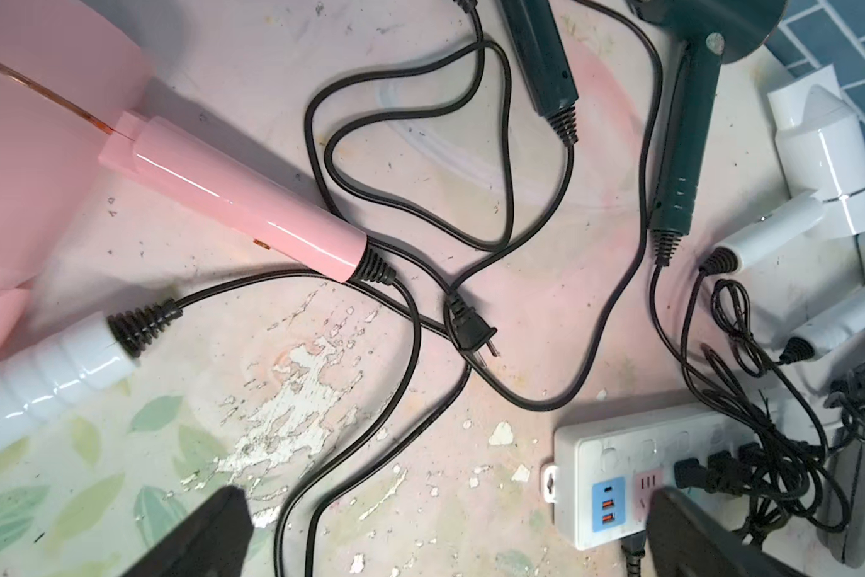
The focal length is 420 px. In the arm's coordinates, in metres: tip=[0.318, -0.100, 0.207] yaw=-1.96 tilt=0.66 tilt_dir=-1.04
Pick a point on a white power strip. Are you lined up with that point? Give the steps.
White power strip: at (600, 472)
Where the gripper would land if lowered vertically: (321, 347)
Gap right in the image ~ 0.199 m
Gap up in the image ~ -0.098 m
Image right, in the arm's axes = (cos(yaw), sin(yaw)) = (cos(-1.96), sin(-1.96)) = (-0.379, -0.925)
Image up, in the arm's axes = (-sin(yaw), cos(yaw)) = (0.925, -0.379)
Move = gap right * image right + gap up * image up = 0.199 * (-0.379, -0.925) + (-0.098) * (0.925, -0.379) = (-0.166, -0.147) m
New position = tip + move = (0.318, -0.100) + (-0.166, -0.147) = (0.152, -0.247) m
Distance to move = sqrt((-0.166)**2 + (-0.147)**2) = 0.222 m
Lined up (within 0.02 m)? 0.222 >= 0.02, so no
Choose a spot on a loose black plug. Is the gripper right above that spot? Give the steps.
Loose black plug: at (471, 329)
Where the gripper would land if lowered vertically: (321, 347)
Gap right in the image ~ 0.096 m
Gap up in the image ~ 0.007 m
Image right, in the arm's axes = (cos(yaw), sin(yaw)) = (cos(-1.96), sin(-1.96)) = (-0.379, -0.925)
Image up, in the arm's axes = (-sin(yaw), cos(yaw)) = (0.925, -0.379)
Move = gap right * image right + gap up * image up = 0.096 * (-0.379, -0.925) + 0.007 * (0.925, -0.379) = (-0.030, -0.091) m
New position = tip + move = (0.318, -0.100) + (-0.030, -0.091) = (0.288, -0.191) m
Distance to move = sqrt((-0.030)**2 + (-0.091)**2) = 0.096 m
Lined up (within 0.02 m)? 0.096 >= 0.02, so no
